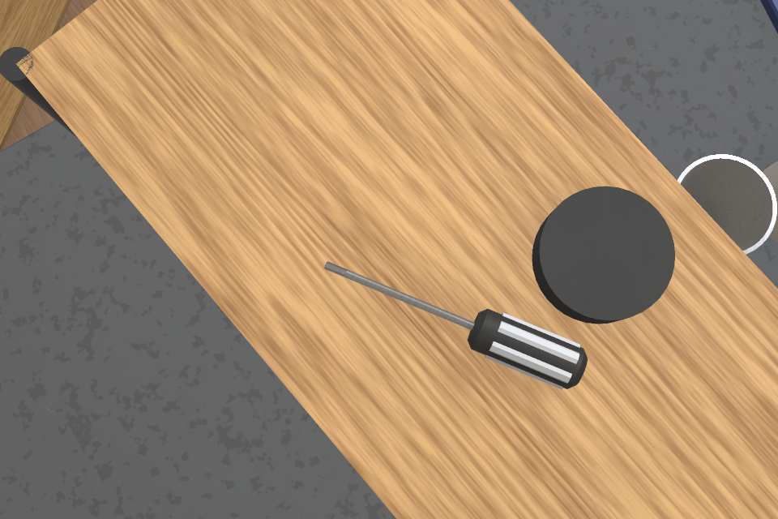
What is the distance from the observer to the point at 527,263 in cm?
40.9

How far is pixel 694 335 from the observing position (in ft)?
1.33

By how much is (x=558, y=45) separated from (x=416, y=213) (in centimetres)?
39.1

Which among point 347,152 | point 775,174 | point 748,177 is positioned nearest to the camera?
point 347,152

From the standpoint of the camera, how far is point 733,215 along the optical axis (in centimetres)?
68.0

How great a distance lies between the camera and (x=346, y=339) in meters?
0.40

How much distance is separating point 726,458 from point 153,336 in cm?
46.1

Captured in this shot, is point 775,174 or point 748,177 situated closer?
point 748,177

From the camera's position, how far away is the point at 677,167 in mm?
729

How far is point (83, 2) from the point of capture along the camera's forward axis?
60.91 inches

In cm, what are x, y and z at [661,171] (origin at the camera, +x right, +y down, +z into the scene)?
(12.9, -4.2, 41.6)

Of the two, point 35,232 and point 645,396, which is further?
point 35,232

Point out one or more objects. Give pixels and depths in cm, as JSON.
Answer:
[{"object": "cap", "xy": [603, 255], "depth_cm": 38.9}]

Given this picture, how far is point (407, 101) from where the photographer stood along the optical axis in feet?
1.38

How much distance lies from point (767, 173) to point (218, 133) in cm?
48.1

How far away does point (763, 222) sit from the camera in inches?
25.07

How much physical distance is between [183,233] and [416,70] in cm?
13.5

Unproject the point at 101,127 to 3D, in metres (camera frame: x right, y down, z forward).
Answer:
(-0.136, -0.062, 0.418)
